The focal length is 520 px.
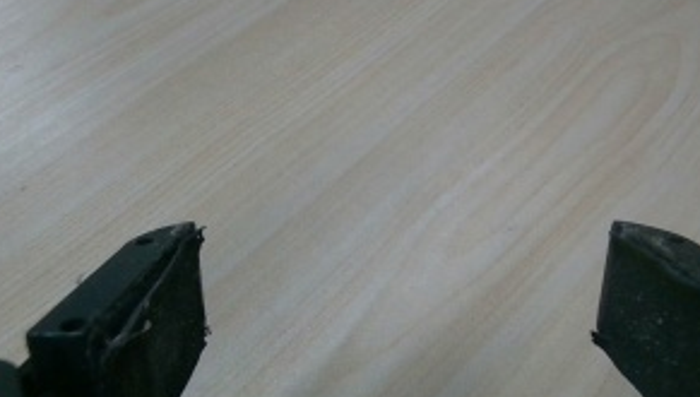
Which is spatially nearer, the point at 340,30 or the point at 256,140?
the point at 256,140

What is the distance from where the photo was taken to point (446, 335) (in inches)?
5.17

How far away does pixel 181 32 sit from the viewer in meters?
0.207

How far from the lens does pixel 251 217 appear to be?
0.509 ft

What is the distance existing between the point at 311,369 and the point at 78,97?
0.133 meters

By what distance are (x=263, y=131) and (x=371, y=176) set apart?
41 mm

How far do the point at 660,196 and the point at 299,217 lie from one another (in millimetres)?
107

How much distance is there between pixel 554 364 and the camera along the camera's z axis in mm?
126

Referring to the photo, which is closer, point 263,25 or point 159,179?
point 159,179

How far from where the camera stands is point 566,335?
0.130 metres

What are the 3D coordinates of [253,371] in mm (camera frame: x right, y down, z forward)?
(-24, 43, 129)

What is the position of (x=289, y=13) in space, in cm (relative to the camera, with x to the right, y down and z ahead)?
(-2.4, -7.4, 21.0)

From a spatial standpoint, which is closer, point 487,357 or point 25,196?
point 487,357

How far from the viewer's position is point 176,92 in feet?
0.614

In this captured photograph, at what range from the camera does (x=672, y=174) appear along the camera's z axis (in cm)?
15.6

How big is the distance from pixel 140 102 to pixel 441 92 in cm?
10.5

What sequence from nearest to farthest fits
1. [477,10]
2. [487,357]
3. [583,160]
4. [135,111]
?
1. [487,357]
2. [583,160]
3. [135,111]
4. [477,10]

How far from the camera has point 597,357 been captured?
0.127 meters

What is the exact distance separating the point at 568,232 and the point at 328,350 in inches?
2.95

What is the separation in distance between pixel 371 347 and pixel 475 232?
0.146 ft

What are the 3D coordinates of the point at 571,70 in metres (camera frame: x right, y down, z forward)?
(0.078, -0.045, 0.183)

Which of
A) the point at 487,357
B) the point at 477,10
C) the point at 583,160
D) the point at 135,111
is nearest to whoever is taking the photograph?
the point at 487,357

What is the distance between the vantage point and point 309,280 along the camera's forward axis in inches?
5.59
